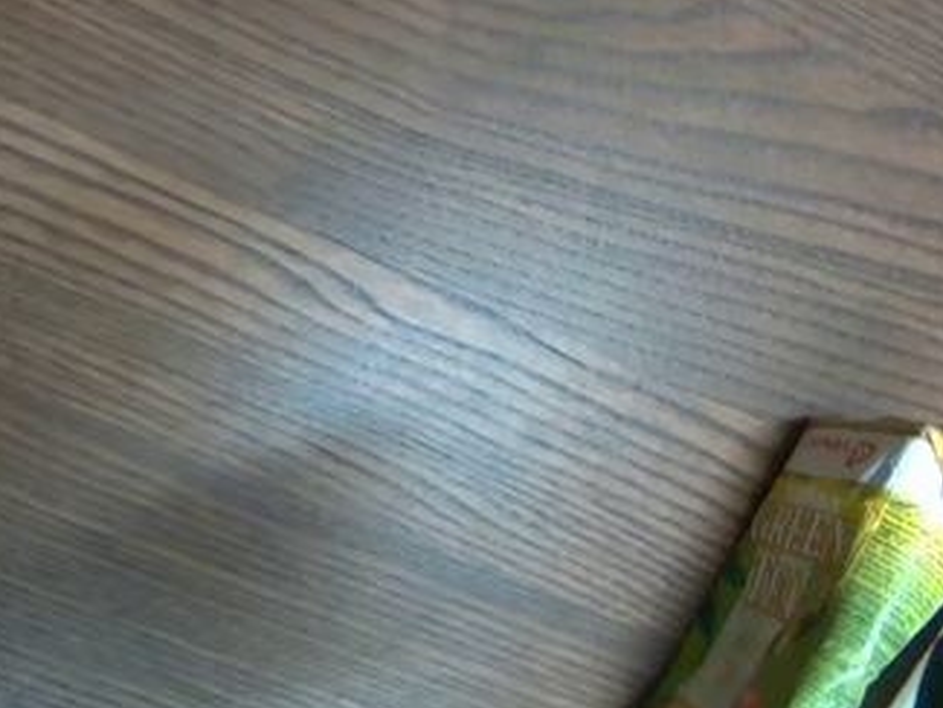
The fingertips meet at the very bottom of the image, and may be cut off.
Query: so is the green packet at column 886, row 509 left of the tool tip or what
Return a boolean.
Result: false
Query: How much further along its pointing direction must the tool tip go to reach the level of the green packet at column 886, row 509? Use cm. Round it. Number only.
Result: 13
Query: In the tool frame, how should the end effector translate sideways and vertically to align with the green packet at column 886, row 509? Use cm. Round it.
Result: right by 13 and down by 7
